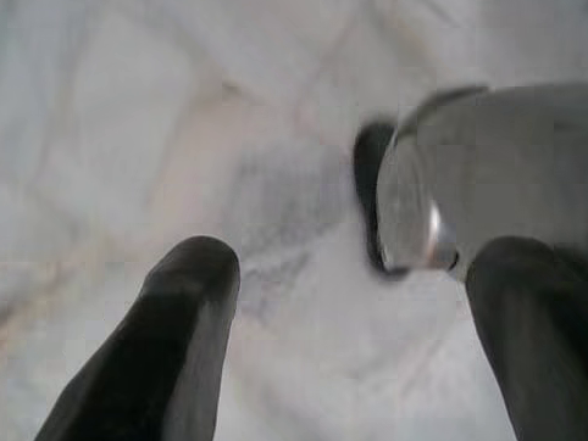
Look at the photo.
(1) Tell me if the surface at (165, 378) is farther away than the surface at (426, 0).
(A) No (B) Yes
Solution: A
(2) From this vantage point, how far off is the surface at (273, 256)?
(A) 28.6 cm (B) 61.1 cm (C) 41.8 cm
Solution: B
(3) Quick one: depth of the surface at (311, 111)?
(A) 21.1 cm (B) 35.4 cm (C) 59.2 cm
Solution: C
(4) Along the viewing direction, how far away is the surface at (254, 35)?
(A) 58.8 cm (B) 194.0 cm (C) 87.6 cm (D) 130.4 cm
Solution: A
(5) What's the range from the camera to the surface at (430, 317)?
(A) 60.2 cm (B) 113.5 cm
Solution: A
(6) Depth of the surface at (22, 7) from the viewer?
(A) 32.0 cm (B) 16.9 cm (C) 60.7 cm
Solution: C
